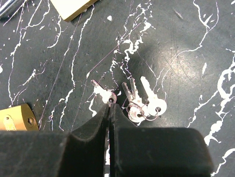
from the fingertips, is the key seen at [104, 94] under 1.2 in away yes
